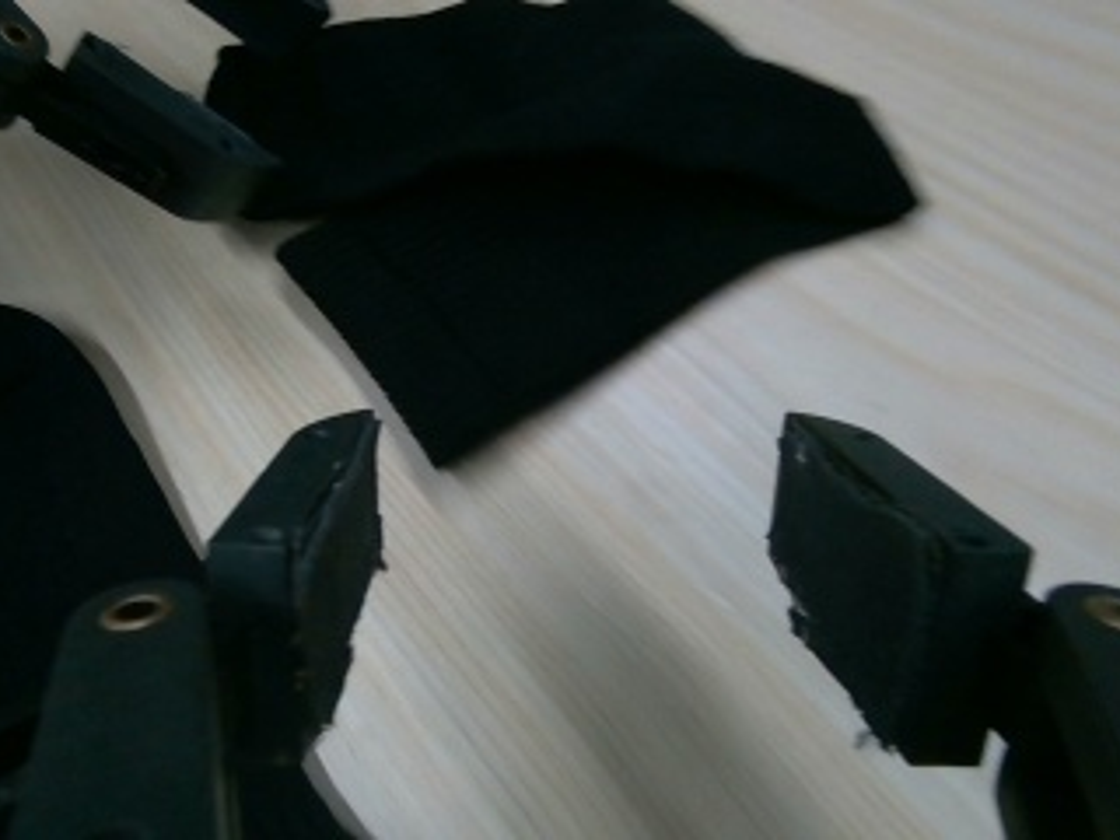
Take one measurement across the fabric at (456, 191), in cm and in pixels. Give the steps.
Physical size ≈ 12.6 cm
Edge pixels: (297, 278), (727, 44)
Apparent size = sqrt((727 - 297)^2 + (278 - 44)^2) = 490 px
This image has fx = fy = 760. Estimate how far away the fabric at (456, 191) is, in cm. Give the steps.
Depth = focal length * physical size / apparent size = 760 * 12.6 / 490 = 19.5 cm
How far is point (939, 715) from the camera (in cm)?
7.1
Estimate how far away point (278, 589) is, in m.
0.067
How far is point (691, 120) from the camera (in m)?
0.189
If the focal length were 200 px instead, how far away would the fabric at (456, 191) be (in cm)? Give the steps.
Depth = focal length * physical size / apparent size = 200 * 12.6 / 490 = 5.1 cm
